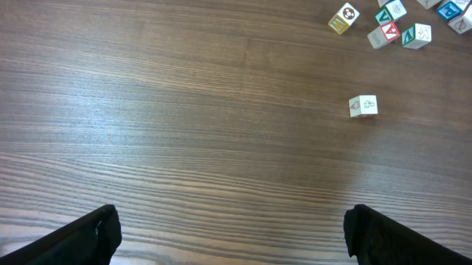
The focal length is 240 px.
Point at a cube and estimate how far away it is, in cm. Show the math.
Pixel: (363, 104)
Edges: (362, 95), (364, 116)
Size in pixels = √((364 - 362)² + (116 - 95)²) = 21 px
Actual size ≈ 3.4 cm
Depth = focal length · actual size / size in pixels = 240 · 3.4 / 21 = 38.9 cm
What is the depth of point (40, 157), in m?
0.33
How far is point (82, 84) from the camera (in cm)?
34.6
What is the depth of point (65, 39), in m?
0.35
